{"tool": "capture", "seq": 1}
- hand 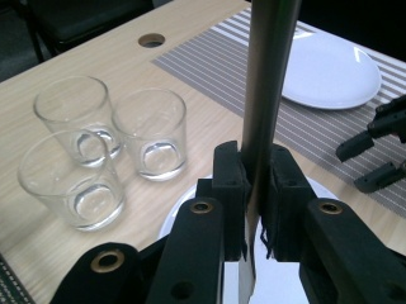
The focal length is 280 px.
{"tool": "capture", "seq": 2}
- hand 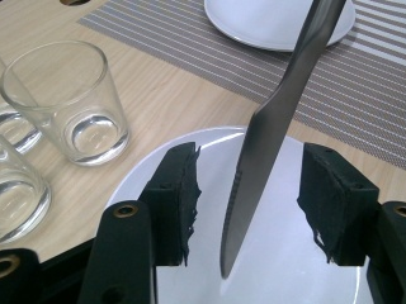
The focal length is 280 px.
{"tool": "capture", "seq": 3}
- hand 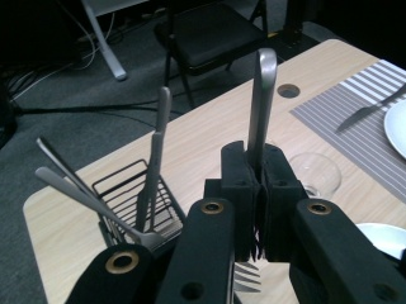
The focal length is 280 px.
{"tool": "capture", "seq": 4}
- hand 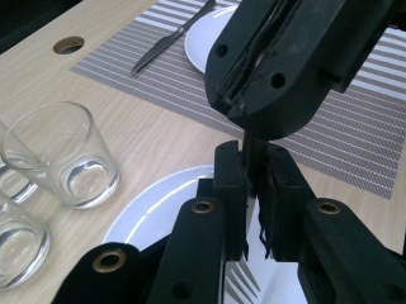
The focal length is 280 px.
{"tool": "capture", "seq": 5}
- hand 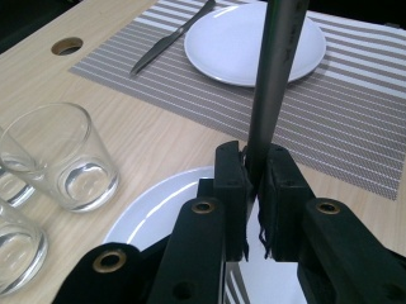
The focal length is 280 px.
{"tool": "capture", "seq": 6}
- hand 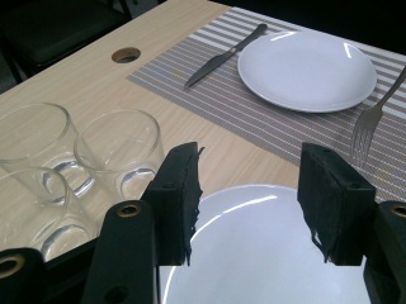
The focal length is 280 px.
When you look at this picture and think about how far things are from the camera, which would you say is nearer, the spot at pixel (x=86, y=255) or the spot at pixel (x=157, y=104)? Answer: the spot at pixel (x=86, y=255)
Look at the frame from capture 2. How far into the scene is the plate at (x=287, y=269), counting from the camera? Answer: 7.8 in
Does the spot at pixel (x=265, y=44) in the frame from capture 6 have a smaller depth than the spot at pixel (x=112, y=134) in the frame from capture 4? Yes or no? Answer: no
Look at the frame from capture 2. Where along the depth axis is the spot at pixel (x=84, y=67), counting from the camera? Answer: 9.6 in
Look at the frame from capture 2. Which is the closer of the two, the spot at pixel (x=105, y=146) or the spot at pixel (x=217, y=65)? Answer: the spot at pixel (x=105, y=146)
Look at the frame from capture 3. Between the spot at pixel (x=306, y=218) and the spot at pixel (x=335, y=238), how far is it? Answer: 0.4 in
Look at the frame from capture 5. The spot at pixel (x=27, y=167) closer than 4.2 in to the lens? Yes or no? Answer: no
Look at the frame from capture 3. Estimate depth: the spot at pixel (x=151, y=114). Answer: 61.0 in
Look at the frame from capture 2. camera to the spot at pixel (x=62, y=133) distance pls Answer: 8.5 in
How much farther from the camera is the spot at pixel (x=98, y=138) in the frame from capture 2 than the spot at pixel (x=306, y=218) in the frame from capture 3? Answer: 6.6 in
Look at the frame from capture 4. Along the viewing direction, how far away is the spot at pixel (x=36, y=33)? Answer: 19.4 in
